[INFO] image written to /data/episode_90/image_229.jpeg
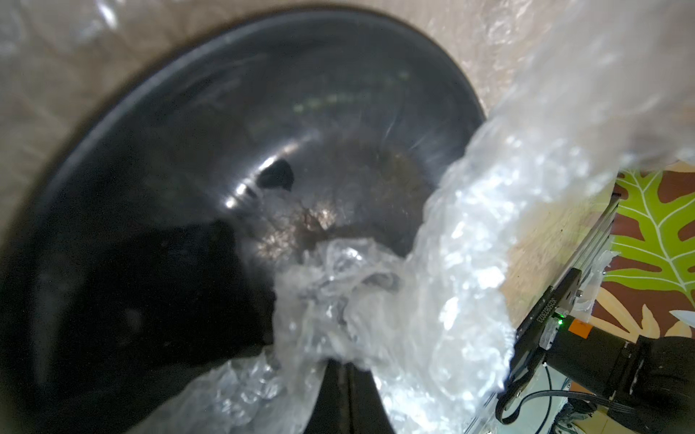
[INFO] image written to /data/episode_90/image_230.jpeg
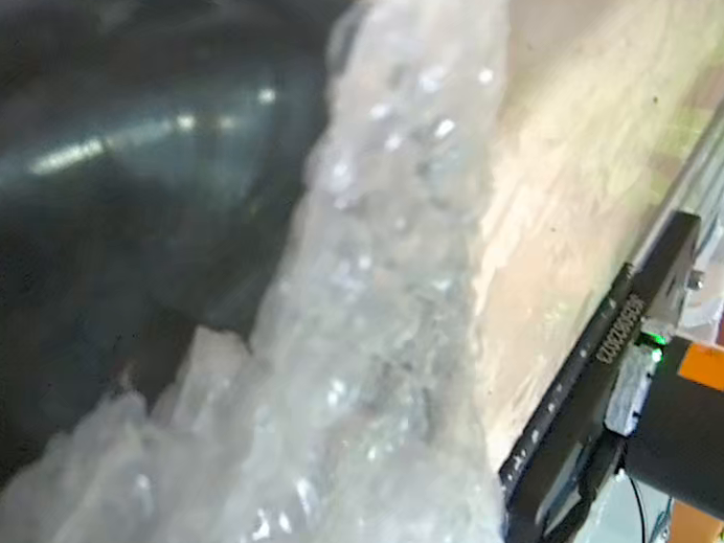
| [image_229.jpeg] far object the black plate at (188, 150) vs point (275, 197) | Point (275, 197) |
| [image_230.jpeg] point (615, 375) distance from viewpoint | 34.1cm |
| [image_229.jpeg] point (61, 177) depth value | 4.6cm |
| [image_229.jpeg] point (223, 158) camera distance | 6.9cm |
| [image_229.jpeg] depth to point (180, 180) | 6.4cm |
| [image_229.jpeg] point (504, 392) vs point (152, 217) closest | Point (152, 217) |
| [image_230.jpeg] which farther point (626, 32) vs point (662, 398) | Point (662, 398) |
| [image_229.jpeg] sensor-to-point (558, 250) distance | 27.4cm |
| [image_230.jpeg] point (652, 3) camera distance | 27.1cm |
